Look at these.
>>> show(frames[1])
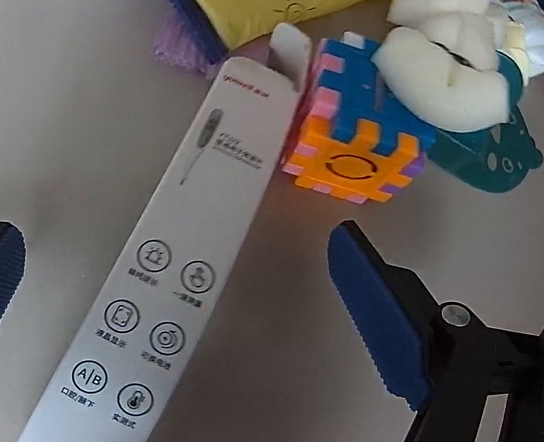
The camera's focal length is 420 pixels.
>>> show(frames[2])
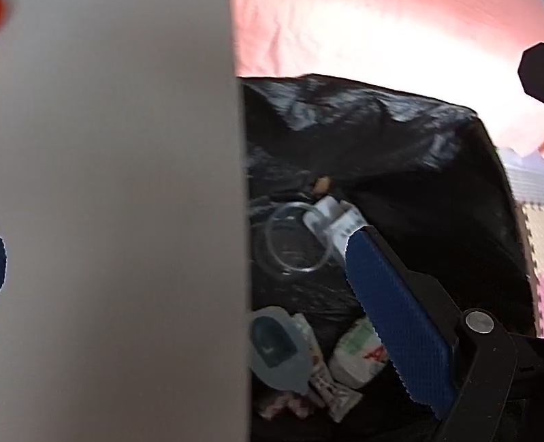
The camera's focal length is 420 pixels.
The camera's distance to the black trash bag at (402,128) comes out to four hundred twenty-one millimetres.
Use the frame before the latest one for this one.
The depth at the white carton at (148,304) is ninety-six millimetres.
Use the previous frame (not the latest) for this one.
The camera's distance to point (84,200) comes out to one hundred twenty-six millimetres.
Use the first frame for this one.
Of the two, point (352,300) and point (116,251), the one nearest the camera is point (352,300).
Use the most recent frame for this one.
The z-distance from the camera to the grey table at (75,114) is one hundred eighty-two millimetres.
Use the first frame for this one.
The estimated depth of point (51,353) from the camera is one hundred nine millimetres.
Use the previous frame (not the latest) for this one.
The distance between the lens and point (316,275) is one hundred forty millimetres.
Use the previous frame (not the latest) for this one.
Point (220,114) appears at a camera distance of one hundred sixteen millimetres.
